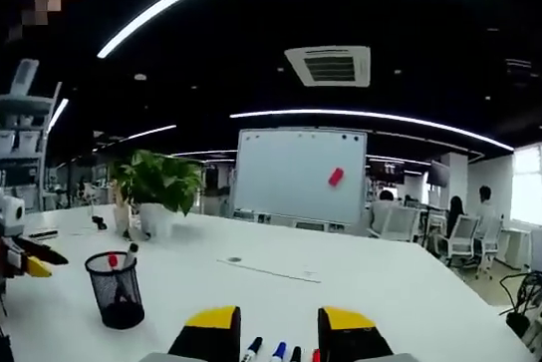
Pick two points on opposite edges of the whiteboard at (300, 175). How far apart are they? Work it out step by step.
True size ≈ 61.8 cm
Opposite edges: (295, 216), (306, 129)
Apparent size = √((306 − 295)² + (216 − 129)²) = 88 px
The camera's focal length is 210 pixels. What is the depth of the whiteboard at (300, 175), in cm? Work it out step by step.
Depth = focal length × true size ÷ apparent size = 210 × 61.8 ÷ 88 = 147.5 cm
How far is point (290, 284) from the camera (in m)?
0.466
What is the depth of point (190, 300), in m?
0.355
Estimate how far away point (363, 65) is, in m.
2.024
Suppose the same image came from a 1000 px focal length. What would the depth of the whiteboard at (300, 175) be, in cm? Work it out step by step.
Depth = focal length × true size ÷ apparent size = 1000 × 61.8 ÷ 88 = 702.3 cm
